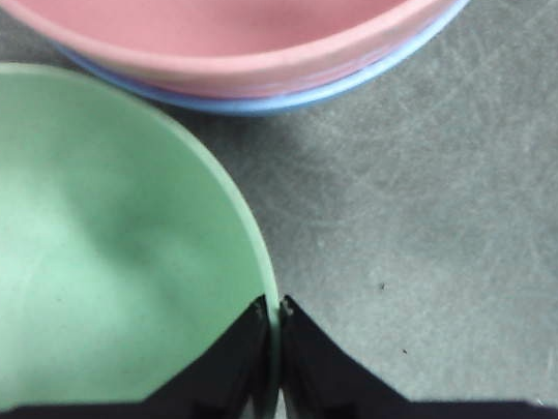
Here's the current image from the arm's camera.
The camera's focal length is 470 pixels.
As far as I can tell, the spot at pixel (495,204) is 19.3 cm from the camera.
Taking depth into account, the spot at pixel (64,294) and the spot at pixel (374,94) are 14.7 cm apart.
From the lens, the spot at pixel (391,41) is about 11.2 cm away.
The spot at pixel (64,294) lies at roughly 18.1 cm from the camera.
distance from the spot at pixel (530,126) to the spot at pixel (391,41) is roughly 11.0 cm
The straight-line distance between the spot at pixel (98,127) and the spot at pixel (30,94) is 2.1 cm.
The range from the camera to the spot at pixel (98,127) is 14.9 cm.
With the spot at pixel (30,94) set to zero depth, the spot at pixel (530,126) sits at 5.4 cm.
